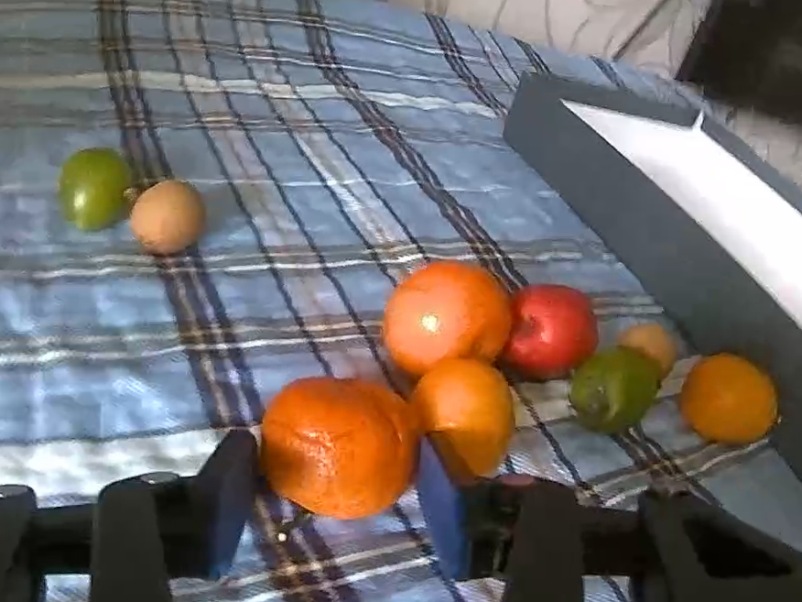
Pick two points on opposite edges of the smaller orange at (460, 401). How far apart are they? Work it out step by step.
True size ≈ 2.8 cm
Opposite edges: (427, 373), (508, 442)
Size in pixels = √((508 - 427)² + (442 - 373)²) = 106 px
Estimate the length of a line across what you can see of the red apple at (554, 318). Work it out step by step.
True size ≈ 3.0 cm
Opposite edges: (543, 378), (561, 286)
Size in pixels = √((561 - 543)² + (378 - 286)²) = 94 px
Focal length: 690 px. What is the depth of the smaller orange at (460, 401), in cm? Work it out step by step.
Depth = focal length · true size / size in pixels = 690 · 2.8 / 106 = 18.2 cm
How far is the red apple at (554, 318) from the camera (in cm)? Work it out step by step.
Depth = focal length · true size / size in pixels = 690 · 3.0 / 94 = 22.0 cm
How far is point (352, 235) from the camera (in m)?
0.262
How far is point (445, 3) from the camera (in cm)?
63.3
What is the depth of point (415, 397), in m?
0.178
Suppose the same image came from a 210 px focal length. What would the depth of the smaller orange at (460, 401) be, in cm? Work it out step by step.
Depth = focal length · true size / size in pixels = 210 · 2.8 / 106 = 5.5 cm
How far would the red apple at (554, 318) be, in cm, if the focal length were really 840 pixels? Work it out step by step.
Depth = focal length · true size / size in pixels = 840 · 3.0 / 94 = 26.8 cm
